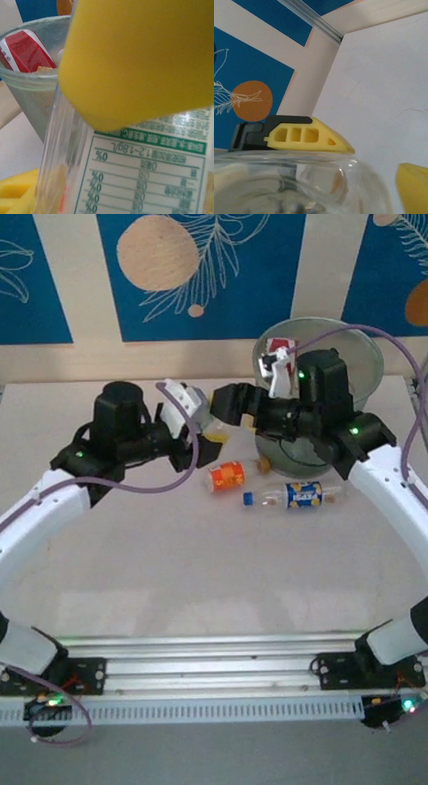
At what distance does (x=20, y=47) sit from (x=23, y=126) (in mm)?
328

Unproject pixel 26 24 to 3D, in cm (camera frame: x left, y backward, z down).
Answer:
(17.3, -37.9, -17.7)

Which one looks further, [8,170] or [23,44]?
[8,170]

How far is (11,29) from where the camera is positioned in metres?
0.353

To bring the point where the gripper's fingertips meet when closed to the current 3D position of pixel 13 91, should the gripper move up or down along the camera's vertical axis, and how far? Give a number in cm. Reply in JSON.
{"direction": "up", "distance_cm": 6.0}

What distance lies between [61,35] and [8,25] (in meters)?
0.156

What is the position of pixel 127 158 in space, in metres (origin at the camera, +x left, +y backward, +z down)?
(-0.007, -0.061, 0.018)

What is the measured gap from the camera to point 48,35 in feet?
1.364

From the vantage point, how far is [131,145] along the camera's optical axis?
0.062m

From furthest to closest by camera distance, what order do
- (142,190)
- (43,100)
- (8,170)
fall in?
(8,170), (43,100), (142,190)

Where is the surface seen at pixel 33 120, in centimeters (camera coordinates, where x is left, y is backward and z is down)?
(13.9, -33.6, 2.5)

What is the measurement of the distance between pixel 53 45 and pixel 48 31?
3.4 cm

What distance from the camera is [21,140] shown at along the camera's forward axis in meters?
0.499

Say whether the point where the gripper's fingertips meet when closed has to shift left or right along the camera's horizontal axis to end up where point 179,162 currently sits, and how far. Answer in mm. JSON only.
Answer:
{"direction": "right", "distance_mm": 20}

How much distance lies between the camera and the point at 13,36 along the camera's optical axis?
26.5cm

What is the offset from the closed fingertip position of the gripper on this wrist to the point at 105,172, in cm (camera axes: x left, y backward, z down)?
(0.5, 3.3, -1.2)

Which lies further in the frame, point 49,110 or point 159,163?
point 49,110

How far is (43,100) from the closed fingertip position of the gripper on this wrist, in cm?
20.9

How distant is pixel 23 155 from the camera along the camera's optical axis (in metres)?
0.464

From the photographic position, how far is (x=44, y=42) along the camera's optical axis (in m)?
0.419

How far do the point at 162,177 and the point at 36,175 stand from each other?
5.5 centimetres

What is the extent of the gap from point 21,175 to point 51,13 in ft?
2.024

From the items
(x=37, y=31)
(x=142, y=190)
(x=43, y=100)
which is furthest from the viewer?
(x=37, y=31)

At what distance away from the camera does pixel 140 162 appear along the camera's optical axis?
60mm

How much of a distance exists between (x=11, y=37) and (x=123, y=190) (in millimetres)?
286

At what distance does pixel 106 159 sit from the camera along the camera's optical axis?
61 millimetres
